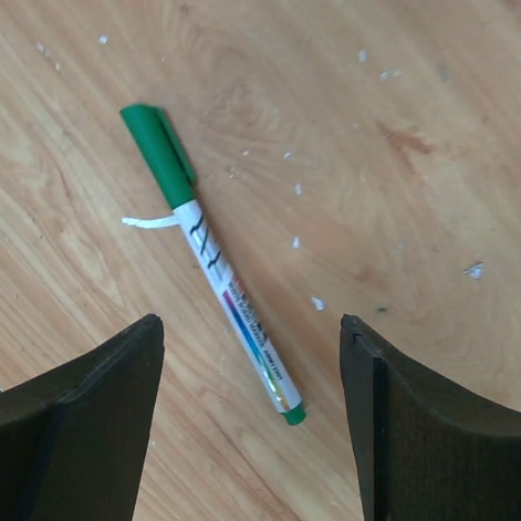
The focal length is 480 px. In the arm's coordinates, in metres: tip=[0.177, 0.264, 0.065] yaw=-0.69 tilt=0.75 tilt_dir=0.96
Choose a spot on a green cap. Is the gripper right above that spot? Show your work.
Green cap: at (148, 124)
Going straight down, the gripper lands at: (264, 296)
Gap right in the image: about -0.042 m
Gap up in the image: about 0.069 m
Image right, in the arm's axes = (cos(yaw), sin(yaw)) = (cos(-0.69), sin(-0.69)) = (0.771, -0.637)
Image up, in the arm's axes = (-sin(yaw), cos(yaw)) = (0.637, 0.771)
Move = gap right * image right + gap up * image up = -0.042 * (0.771, -0.637) + 0.069 * (0.637, 0.771) = (0.012, 0.080) m
New position = tip + move = (0.177, 0.264) + (0.012, 0.080) = (0.189, 0.344) m
Length of the move = sqrt(0.012^2 + 0.080^2) = 0.081 m
Lined up (within 0.02 m)? 0.081 >= 0.02, so no
